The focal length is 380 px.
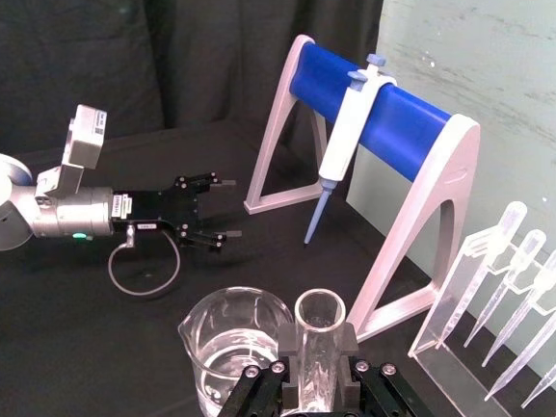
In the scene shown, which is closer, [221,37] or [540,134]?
[540,134]

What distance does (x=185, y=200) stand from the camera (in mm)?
465

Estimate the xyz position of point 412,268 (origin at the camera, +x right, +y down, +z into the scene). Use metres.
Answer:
(0.201, 0.089, 0.559)

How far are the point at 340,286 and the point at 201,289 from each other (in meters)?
0.190

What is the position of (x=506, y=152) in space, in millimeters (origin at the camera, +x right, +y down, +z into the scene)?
(418, -102, 682)

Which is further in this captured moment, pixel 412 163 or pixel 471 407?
pixel 471 407

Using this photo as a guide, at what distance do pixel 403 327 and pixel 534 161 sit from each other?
0.406m

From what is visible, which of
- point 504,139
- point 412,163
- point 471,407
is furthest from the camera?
point 504,139

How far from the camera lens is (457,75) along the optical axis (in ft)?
2.405

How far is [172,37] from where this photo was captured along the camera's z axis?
76.4 cm

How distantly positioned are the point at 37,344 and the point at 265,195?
0.400 m

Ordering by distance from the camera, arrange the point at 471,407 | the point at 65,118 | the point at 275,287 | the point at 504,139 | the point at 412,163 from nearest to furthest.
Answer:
the point at 412,163, the point at 471,407, the point at 275,287, the point at 504,139, the point at 65,118

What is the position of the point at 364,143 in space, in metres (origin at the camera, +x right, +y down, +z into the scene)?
(0.095, -0.071, 0.416)

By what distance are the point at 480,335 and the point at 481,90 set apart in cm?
46.1

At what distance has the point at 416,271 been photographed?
1.819ft

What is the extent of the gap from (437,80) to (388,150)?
0.486 metres

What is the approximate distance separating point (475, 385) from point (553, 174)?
0.409 meters

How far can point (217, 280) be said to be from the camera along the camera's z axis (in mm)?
520

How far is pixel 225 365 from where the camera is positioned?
39.2 centimetres

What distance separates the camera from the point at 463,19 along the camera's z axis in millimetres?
699

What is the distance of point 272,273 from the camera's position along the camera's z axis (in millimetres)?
539

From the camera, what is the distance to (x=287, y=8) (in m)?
0.798

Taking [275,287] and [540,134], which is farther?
[540,134]
